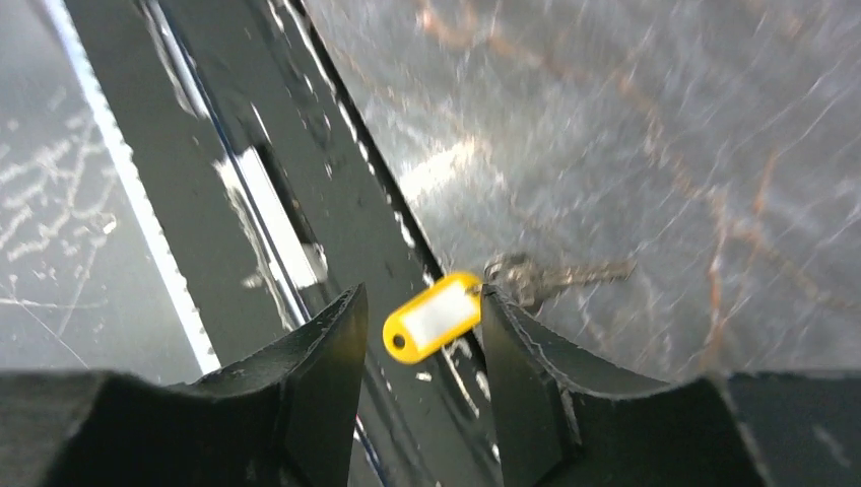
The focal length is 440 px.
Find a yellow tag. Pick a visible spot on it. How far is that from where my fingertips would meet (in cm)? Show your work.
Where the fingertips would meet: pixel (423, 294), depth ~ 15.0 cm
Yellow tag: pixel (441, 314), depth ~ 17.4 cm
Ahead = object depth - fingertip depth = 17.4 - 15.0 = 2.4 cm
Right of the fingertips ~ 0.7 cm
Down from the fingertips ~ 1.1 cm
Distance = sqrt(ahead**2 + right**2 + down**2) = sqrt(2.4**2 + 0.7**2 + 1.1**2) = 2.7 cm
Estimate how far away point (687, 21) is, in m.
0.149
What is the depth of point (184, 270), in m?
0.215
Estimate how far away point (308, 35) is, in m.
0.195
